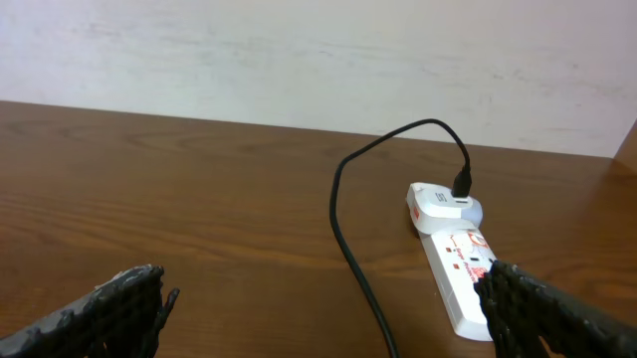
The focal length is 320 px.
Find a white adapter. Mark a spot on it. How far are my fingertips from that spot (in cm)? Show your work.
Where the fingertips would meet: at (314, 296), depth ≈ 9.5 cm
White adapter: at (445, 215), depth ≈ 32.9 cm
Forward = object depth − fingertip depth = 32.9 − 9.5 = 23.4 cm
Right of the fingertips ≈ 13.3 cm
Down from the fingertips ≈ 0.4 cm
Straight-line distance = √(forward² + right² + down²) = √(23.4² + 13.3² + 0.4²) = 26.9 cm
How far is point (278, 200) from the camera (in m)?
0.410
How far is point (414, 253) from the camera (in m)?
0.348
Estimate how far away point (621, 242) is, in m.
0.395
